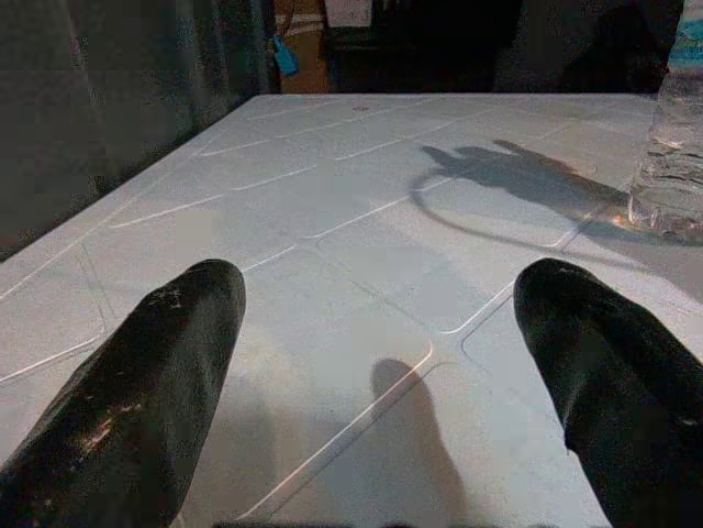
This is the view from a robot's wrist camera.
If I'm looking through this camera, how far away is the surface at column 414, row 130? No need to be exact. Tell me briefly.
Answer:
Close to 517 mm.
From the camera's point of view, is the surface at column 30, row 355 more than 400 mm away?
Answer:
nope
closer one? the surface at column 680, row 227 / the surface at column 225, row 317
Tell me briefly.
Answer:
That would be the surface at column 225, row 317.
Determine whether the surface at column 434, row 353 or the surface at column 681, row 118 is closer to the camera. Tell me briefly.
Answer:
Looks like the surface at column 434, row 353.
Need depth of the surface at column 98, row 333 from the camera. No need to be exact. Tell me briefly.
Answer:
About 199 mm.
